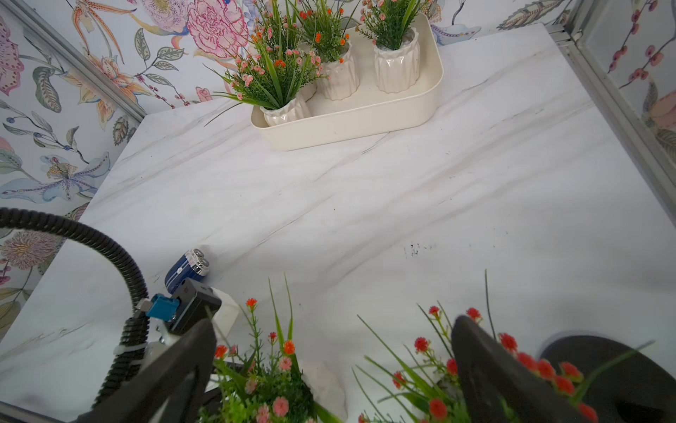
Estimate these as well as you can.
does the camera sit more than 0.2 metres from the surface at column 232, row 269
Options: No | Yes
Yes
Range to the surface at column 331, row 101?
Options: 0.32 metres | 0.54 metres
0.54 metres
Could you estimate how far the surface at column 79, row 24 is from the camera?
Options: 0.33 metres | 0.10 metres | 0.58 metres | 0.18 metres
0.58 metres
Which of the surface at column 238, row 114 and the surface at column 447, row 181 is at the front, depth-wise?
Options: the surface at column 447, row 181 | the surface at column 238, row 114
the surface at column 447, row 181
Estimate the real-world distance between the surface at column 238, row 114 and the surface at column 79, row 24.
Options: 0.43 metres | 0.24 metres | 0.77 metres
0.43 metres
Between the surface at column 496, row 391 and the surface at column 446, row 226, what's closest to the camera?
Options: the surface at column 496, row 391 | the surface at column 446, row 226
the surface at column 496, row 391
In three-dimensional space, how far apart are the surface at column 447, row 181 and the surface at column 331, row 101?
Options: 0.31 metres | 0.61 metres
0.31 metres
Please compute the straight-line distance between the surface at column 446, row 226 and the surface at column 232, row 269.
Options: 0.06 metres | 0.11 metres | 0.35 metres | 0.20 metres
0.35 metres
